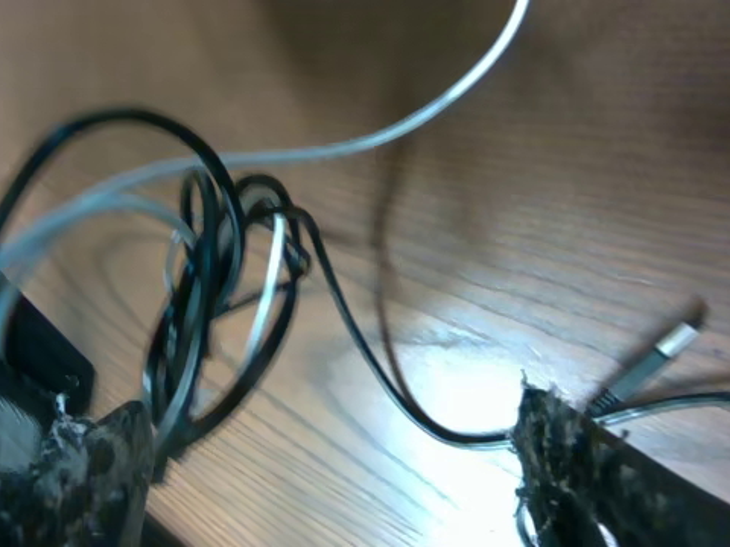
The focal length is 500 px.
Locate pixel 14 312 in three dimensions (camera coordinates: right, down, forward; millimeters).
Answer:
(-75, 8, 98)

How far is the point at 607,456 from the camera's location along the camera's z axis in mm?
72

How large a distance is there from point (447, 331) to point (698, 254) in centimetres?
9.3

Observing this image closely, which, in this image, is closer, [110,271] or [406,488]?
[406,488]

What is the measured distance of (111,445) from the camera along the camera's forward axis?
0.242ft

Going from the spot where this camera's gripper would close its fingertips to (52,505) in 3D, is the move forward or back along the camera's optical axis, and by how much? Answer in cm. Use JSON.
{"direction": "back", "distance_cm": 3.5}

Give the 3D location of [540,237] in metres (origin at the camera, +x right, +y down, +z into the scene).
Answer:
(0.067, -0.014, 0.198)

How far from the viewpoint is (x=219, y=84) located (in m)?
0.280

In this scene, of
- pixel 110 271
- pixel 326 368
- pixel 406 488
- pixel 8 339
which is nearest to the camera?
pixel 8 339

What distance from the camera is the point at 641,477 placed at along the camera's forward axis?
67 mm

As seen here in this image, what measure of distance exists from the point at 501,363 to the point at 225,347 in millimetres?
159

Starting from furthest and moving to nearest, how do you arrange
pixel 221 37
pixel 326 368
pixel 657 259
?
1. pixel 221 37
2. pixel 326 368
3. pixel 657 259

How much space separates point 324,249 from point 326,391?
0.072m

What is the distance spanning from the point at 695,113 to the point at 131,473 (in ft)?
0.639

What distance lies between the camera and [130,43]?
0.321m

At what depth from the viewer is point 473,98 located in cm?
20.8

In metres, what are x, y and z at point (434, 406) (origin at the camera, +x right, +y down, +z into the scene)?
(0.030, 0.059, 0.223)

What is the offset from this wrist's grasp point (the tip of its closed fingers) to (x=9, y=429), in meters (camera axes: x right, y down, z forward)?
(-0.056, -0.006, -0.010)

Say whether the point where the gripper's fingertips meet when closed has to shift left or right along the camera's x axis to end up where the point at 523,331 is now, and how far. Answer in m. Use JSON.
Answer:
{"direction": "right", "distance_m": 0.071}

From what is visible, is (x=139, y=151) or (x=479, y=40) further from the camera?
(x=139, y=151)

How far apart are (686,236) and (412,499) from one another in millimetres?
155

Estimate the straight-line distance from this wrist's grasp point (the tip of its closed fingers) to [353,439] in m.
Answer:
0.158

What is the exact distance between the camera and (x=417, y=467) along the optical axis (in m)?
0.228

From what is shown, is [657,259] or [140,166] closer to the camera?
[657,259]

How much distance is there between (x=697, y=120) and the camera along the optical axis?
0.563ft

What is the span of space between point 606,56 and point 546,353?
0.364ft

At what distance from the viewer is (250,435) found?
0.921ft
